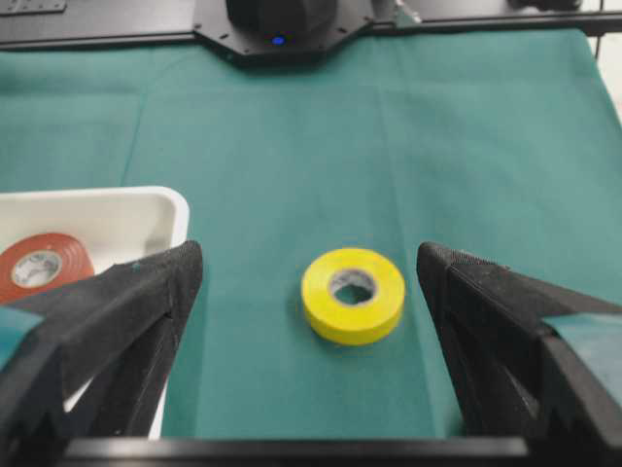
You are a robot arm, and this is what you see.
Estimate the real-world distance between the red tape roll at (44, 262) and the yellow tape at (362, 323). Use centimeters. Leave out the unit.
24
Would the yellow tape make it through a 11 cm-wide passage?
yes
